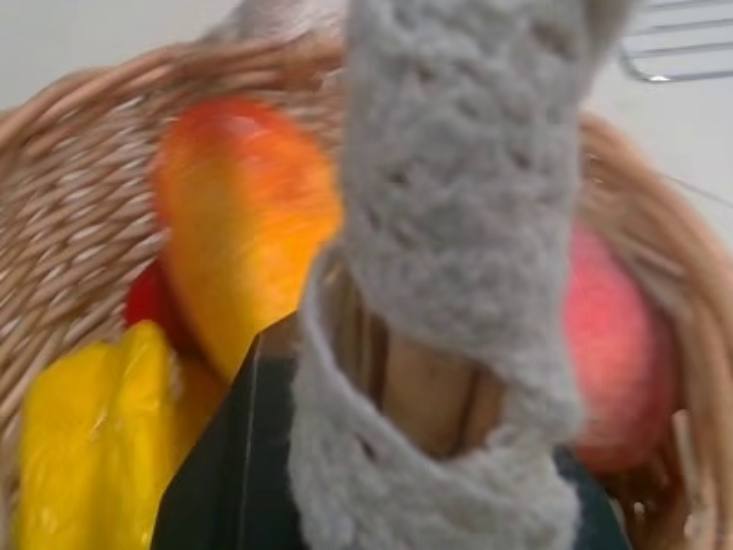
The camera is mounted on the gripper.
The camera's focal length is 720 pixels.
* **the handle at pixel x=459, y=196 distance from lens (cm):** 5
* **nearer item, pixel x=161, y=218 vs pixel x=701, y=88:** pixel x=161, y=218
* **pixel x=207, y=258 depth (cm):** 17
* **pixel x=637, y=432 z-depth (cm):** 15
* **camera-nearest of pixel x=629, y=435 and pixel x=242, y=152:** pixel x=629, y=435
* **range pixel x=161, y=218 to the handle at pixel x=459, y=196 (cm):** 15
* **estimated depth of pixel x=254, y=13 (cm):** 21
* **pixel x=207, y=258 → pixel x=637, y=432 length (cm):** 10
